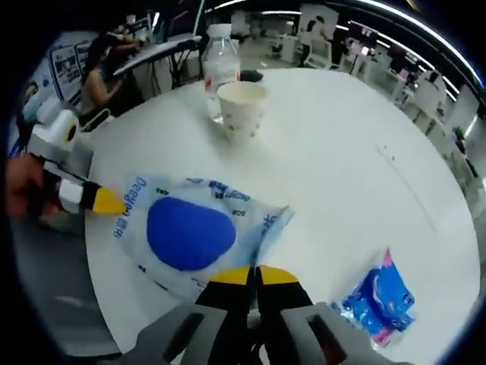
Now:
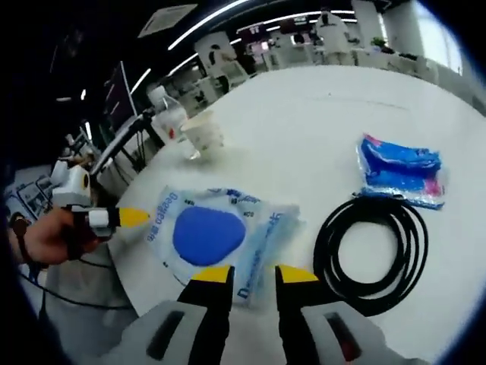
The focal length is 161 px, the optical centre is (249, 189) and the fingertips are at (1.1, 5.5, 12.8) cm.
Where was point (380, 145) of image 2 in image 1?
[387, 266]
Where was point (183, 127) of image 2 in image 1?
[221, 90]
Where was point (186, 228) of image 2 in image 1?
[162, 224]
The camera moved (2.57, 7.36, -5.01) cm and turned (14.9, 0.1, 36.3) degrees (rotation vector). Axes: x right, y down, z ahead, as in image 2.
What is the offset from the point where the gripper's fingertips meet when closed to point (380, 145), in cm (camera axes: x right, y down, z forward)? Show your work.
Same point in image 1: (387, 266)
Lens distortion: too large to triangulate
Depth by eye ≈ 17.6 cm
Right of the camera ≈ 19.7 cm
Down from the camera ≈ -6.7 cm
From the fingertips = (right, down, depth) - fingertips = (19.7, -6.7, 17.6) - (1.1, 5.5, 12.8) = (18.6, -12.2, 4.8) cm
Between the fingers? no
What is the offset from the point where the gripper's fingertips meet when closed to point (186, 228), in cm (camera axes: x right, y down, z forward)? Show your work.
Same point in image 1: (162, 224)
Lens distortion: noticeable, but triangulation still works here
Corrected for the turn = (162, 224) rotated by (-14.9, -0.1, -36.3) degrees = (206, 323)
Disparity in y = 323 - 228 = 95 px
Pixels from centre = 323 - 189 = 134 px
Depth = (focal length · move down - pixels from centre · move ahead) / disparity = (161 · 7.36 - 134 · (-5.01)) / 95 = (1184.96 - (-671.34)) / 95 = 1856.3 / 95 = 19.5 cm
Right of the camera ≈ -8.3 cm
Down from the camera ≈ 5.1 cm
From the fingertips = (right, down, depth) - fingertips = (-8.3, 5.1, 19.5) - (1.1, 5.5, 12.8) = (-9.4, -0.4, 6.7) cm
Between the fingers? no
